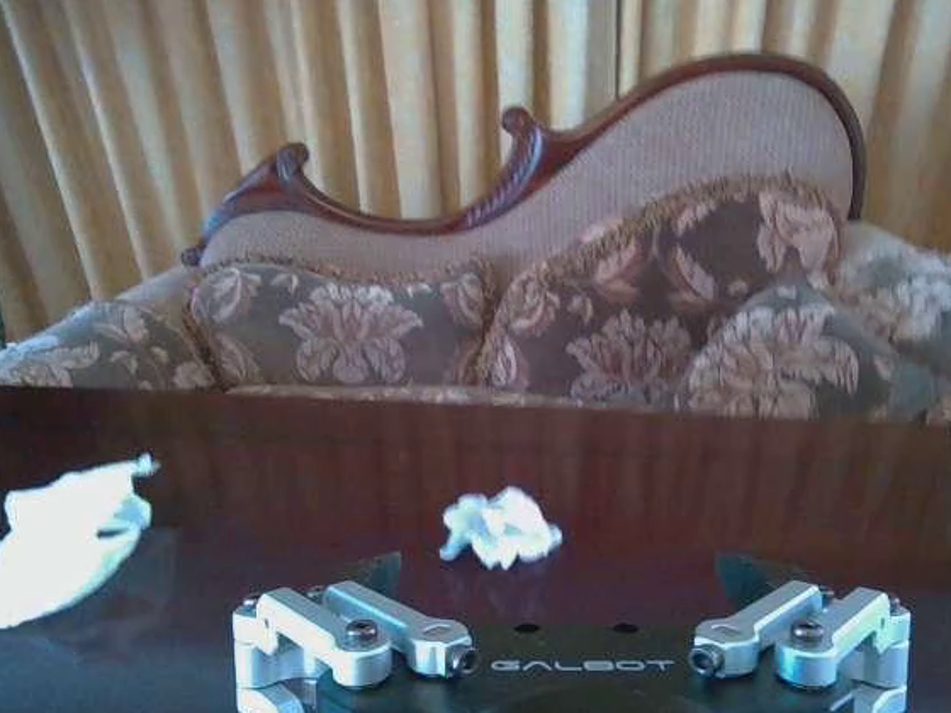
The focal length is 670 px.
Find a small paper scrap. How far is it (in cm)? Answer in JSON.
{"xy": [498, 528], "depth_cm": 38.3}
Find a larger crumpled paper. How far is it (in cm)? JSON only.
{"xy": [68, 532], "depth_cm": 36.0}
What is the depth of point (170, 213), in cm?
229.7
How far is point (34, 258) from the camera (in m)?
2.402
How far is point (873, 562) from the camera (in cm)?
38.1
